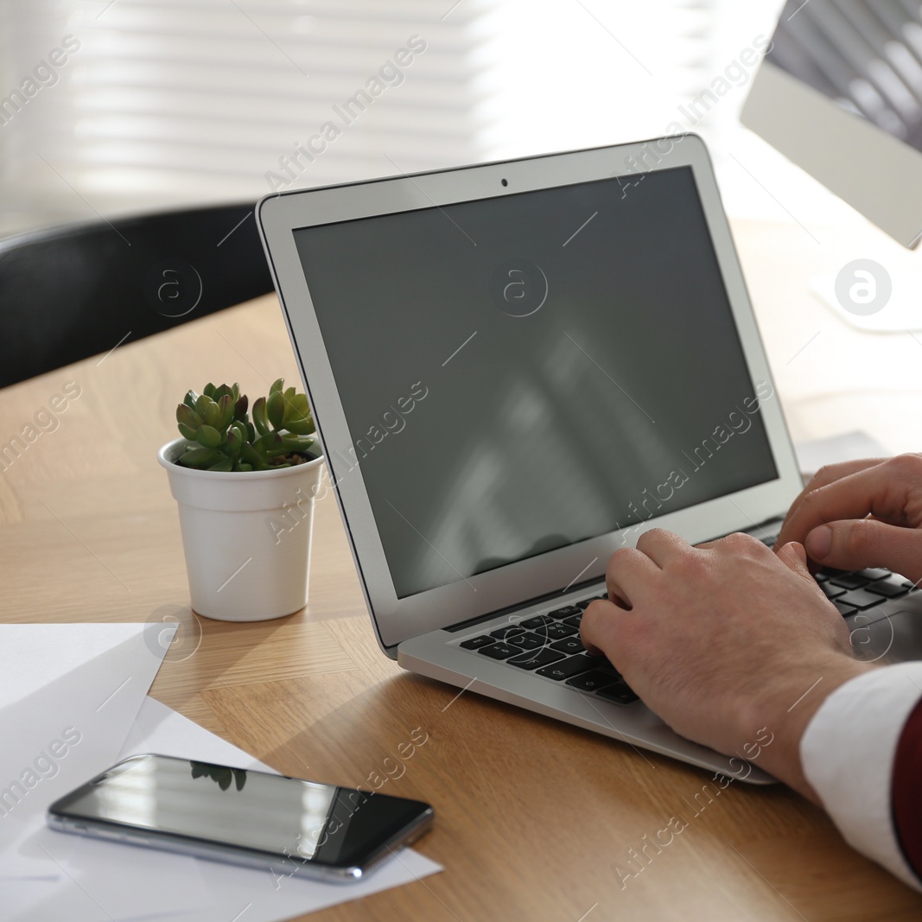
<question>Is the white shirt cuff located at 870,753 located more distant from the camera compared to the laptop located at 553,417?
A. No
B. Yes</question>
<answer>A.</answer>
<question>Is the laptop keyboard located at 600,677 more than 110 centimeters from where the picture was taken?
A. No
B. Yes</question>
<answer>A.</answer>
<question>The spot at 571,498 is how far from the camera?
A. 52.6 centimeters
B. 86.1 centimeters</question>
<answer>B.</answer>
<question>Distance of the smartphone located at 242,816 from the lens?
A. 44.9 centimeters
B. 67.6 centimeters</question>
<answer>B.</answer>
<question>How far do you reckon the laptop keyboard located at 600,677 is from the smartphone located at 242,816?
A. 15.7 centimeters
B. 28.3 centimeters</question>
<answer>A.</answer>
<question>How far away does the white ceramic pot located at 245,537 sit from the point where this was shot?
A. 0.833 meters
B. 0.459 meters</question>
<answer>A.</answer>
